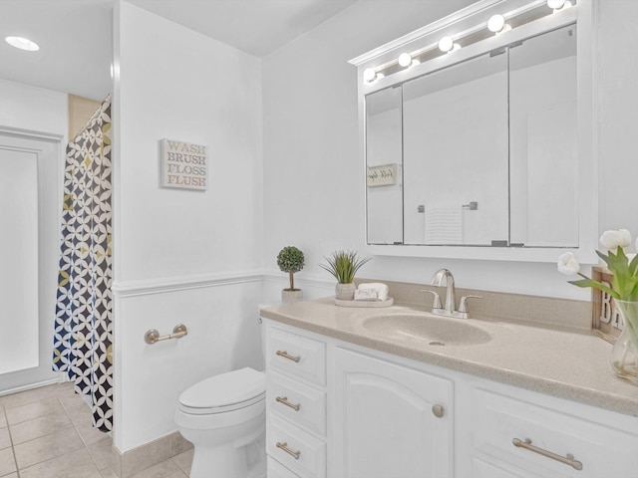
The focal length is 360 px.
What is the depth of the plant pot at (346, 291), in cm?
169.7
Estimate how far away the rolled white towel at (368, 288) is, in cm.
165.1
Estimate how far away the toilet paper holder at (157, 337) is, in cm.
201.4
